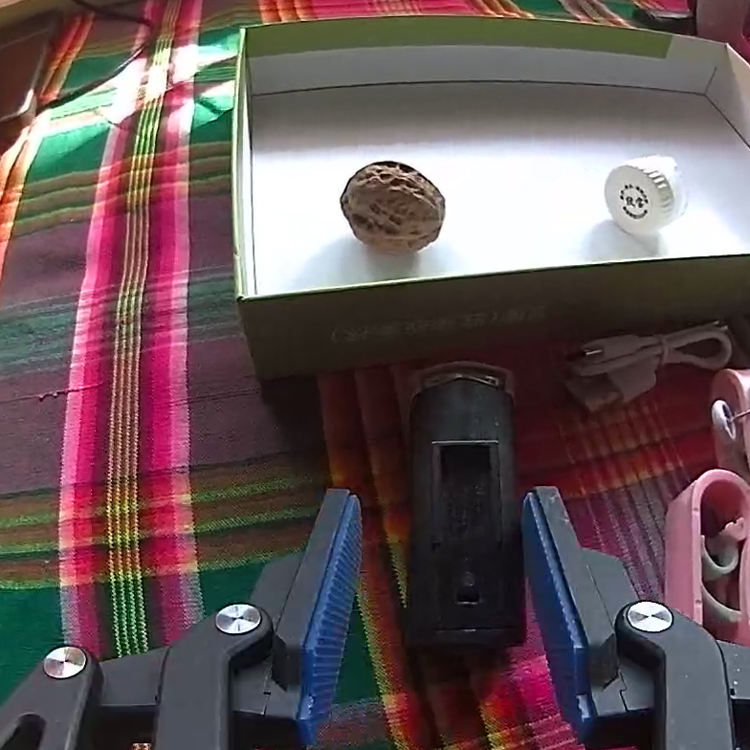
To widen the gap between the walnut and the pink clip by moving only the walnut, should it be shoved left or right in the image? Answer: left
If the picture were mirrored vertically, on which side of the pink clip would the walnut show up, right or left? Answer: left
